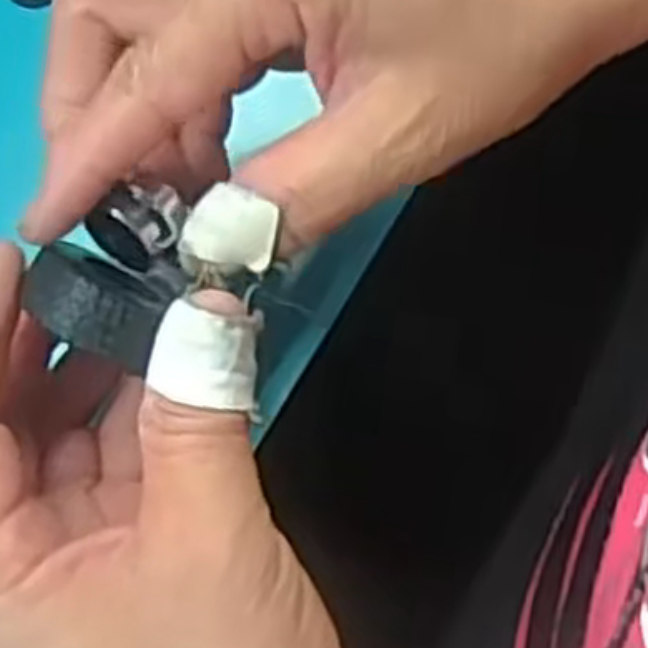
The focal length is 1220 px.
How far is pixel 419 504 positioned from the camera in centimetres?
53.4

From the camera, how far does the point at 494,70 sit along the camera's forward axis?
25.7cm

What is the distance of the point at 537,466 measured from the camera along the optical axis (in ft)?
1.757

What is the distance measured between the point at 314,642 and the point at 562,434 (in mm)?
301

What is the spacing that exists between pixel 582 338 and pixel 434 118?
0.294 metres

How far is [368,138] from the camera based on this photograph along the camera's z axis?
25.8 cm

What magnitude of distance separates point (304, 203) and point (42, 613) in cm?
9.8

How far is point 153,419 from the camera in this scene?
0.264 m

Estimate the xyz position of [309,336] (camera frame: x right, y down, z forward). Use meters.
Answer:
(-0.004, 0.003, 0.344)

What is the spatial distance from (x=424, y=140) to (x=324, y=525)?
0.974 feet

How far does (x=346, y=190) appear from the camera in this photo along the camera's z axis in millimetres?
261

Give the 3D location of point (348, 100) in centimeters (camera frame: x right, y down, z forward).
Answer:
(0.5, -4.8, 25.7)

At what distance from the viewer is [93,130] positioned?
0.842 ft

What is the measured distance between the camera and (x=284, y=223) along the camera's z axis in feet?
0.867

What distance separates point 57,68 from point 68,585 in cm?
11.1

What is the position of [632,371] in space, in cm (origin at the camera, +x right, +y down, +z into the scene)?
(13.4, 2.0, 53.3)

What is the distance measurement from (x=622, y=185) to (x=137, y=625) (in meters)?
0.336

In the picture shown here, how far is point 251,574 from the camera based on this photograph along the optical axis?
0.821 ft
